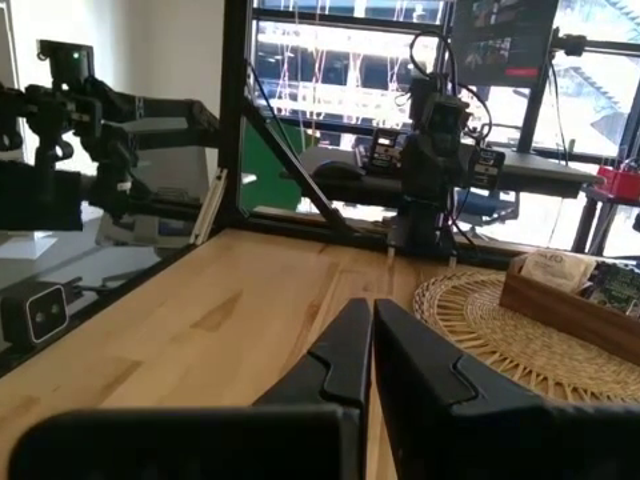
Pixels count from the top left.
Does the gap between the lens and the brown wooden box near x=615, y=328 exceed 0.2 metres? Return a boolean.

True

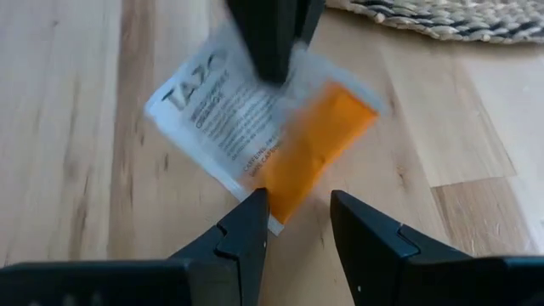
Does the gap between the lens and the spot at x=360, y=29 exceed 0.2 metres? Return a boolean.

False

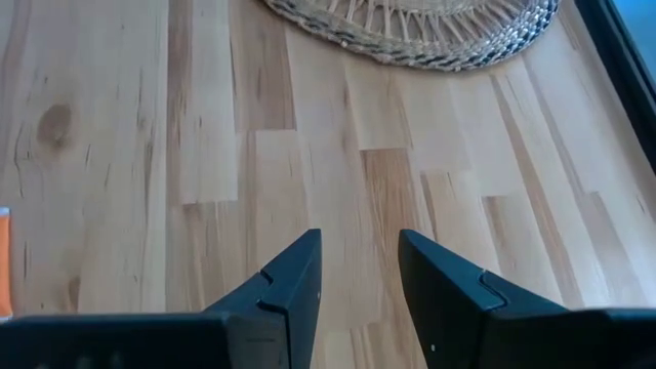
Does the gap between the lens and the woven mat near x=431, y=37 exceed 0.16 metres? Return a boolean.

True

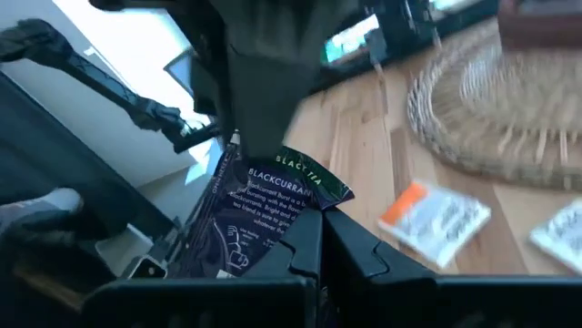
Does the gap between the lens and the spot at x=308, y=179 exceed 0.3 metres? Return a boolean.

False

